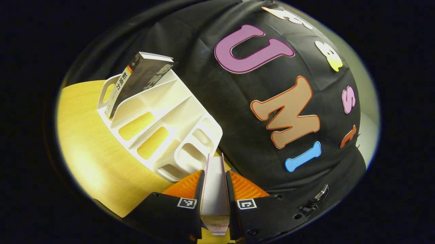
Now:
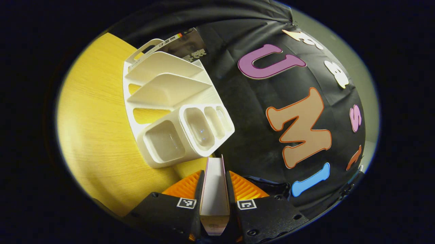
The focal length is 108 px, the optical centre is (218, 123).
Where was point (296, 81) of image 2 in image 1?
[283, 67]
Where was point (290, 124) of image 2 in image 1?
[276, 113]
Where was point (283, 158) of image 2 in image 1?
[273, 141]
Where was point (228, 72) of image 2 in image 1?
[206, 64]
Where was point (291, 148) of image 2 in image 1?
[278, 133]
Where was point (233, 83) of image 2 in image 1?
[213, 77]
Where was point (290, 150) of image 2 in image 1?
[278, 134]
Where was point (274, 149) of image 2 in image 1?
[263, 134]
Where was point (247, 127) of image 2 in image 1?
[234, 118]
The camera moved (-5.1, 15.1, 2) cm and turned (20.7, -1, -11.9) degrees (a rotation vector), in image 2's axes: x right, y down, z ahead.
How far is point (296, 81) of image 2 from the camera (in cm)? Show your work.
In image 1: (283, 67)
Lens distortion: too large to triangulate
Depth ≈ 35.9 cm
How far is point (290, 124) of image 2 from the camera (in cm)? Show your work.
In image 1: (276, 113)
Lens distortion: too large to triangulate
Depth ≈ 38.3 cm
